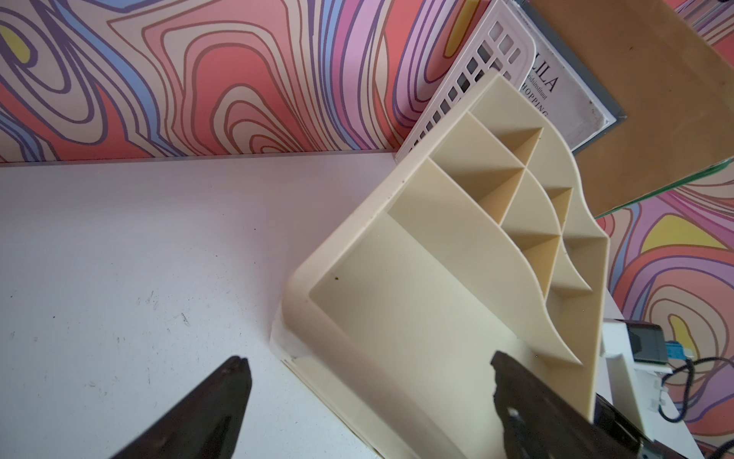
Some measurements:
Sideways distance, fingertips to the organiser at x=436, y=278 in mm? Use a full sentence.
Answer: The TCP must translate sideways to align with the organiser at x=436, y=278, by 42 millimetres to the right.
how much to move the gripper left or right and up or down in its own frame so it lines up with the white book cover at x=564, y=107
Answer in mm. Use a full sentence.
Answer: The sideways and vertical offset from the gripper's axis to the white book cover at x=564, y=107 is 202 millimetres to the right and 71 millimetres up.
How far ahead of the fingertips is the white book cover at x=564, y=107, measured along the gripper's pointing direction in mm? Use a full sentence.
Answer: Only counting the approach direction, the white book cover at x=564, y=107 is forward of the fingertip plane by 223 millimetres.
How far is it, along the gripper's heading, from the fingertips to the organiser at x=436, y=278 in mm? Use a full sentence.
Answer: The gripper's remaining advance to be level with the organiser at x=436, y=278 is 64 millimetres.
